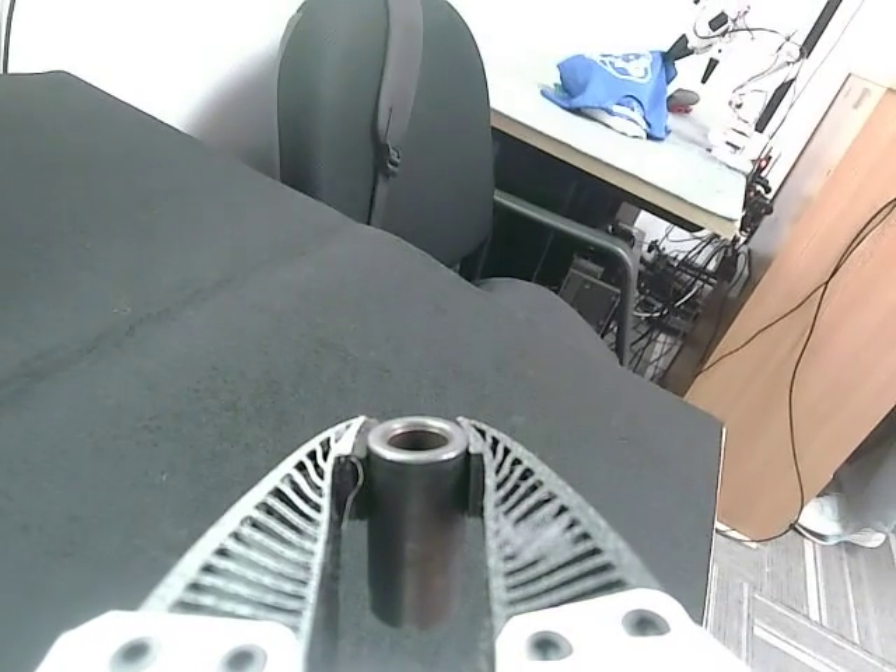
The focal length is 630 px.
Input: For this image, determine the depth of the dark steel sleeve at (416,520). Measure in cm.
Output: I'd estimate 12.1 centimetres.
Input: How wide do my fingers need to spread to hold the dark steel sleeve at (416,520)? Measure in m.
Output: Best guess: 0.019 metres.
